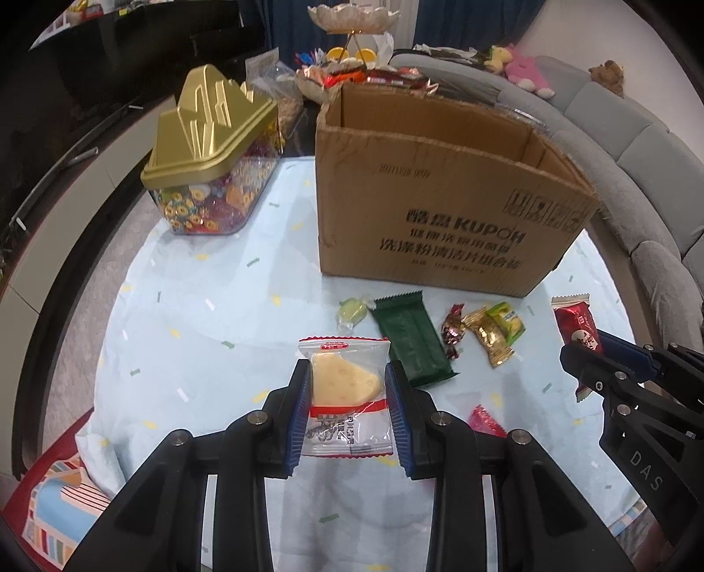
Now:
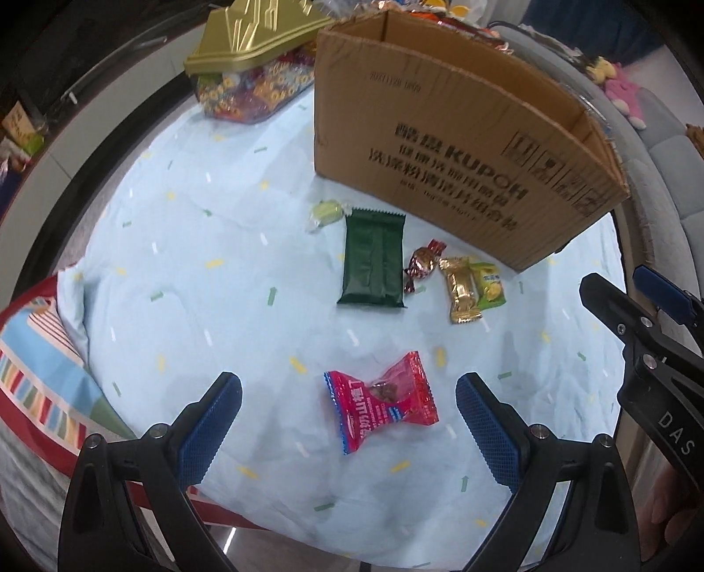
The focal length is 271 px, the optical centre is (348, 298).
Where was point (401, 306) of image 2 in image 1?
[453, 374]
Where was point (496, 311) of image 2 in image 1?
[521, 340]
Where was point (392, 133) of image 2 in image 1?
[403, 220]
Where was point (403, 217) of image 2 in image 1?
[420, 292]
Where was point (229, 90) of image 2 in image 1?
[199, 202]
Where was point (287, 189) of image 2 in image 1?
[301, 299]
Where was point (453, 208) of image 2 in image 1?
[463, 269]
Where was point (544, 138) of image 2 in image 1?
[535, 188]
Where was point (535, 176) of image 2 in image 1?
[530, 220]
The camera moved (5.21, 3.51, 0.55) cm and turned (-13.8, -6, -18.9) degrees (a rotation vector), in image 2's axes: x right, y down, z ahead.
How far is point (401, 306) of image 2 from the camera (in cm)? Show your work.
Match in image 1: (453, 374)
Lens distortion: too large to triangulate
Estimated depth ~ 20.4 cm
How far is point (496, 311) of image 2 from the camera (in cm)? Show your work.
Match in image 1: (521, 340)
Lens distortion: too large to triangulate
Estimated depth ~ 21.9 cm
